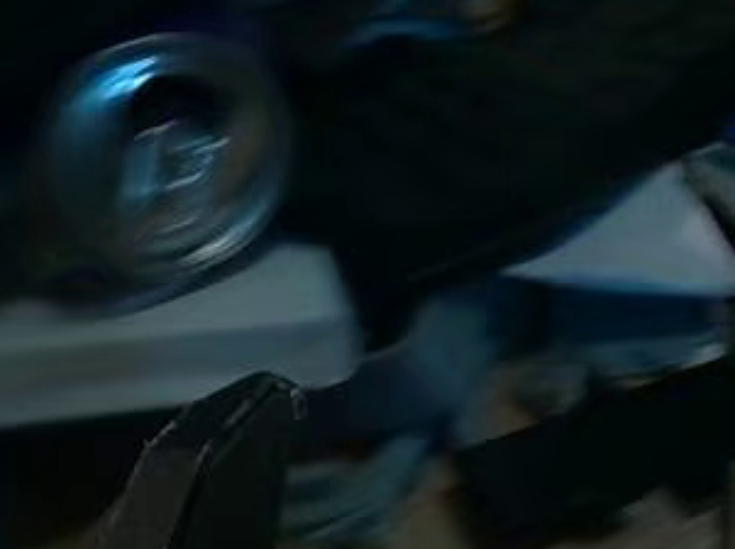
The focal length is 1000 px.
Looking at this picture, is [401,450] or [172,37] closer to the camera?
[172,37]

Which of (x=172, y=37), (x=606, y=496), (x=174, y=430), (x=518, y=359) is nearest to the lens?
(x=174, y=430)

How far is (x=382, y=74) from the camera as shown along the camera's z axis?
0.985 ft

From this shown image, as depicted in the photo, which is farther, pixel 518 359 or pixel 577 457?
pixel 518 359

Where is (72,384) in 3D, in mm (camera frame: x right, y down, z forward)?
(-65, 24, 231)

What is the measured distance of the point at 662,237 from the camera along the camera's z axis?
11.27 inches

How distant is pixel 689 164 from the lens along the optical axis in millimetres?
310

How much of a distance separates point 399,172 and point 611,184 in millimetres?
70

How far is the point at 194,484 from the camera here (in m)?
0.08

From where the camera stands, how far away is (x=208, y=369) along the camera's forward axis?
235mm

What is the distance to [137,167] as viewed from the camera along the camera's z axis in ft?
0.73

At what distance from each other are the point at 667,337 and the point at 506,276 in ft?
0.18

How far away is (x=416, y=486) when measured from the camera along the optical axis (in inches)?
10.43

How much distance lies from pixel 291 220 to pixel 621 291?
92 millimetres

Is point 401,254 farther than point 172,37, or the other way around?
point 401,254

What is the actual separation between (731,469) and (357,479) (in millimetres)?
98

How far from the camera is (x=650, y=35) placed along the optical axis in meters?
0.33

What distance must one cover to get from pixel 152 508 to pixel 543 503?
0.18 metres

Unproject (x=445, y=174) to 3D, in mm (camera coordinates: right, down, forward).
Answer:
(21, -26, 258)

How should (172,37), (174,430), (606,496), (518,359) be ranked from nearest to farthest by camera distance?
1. (174,430)
2. (172,37)
3. (606,496)
4. (518,359)

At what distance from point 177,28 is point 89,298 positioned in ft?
0.21

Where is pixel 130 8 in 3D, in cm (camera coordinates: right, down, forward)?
(-4.8, -5.5, 20.8)

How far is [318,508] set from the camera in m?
0.26
